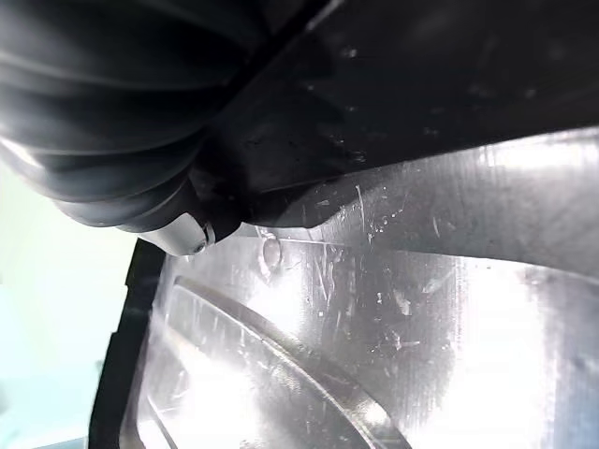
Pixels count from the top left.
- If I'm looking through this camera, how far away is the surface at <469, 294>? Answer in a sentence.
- The photo places the surface at <469, 294> at a depth of 6.8 cm.
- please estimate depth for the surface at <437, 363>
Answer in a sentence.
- The depth of the surface at <437, 363> is 7.3 cm.
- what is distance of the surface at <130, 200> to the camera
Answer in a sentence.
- Measured from the camera, the surface at <130, 200> is 7.3 cm away.
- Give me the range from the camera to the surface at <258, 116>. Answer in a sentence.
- The distance from the camera to the surface at <258, 116> comes out to 7.9 cm.
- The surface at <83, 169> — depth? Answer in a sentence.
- From the viewpoint of this photo, the surface at <83, 169> is 6.0 cm away.
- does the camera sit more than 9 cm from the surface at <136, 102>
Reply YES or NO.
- NO
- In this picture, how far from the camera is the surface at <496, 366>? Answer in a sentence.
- The surface at <496, 366> sits 6.2 cm from the camera.
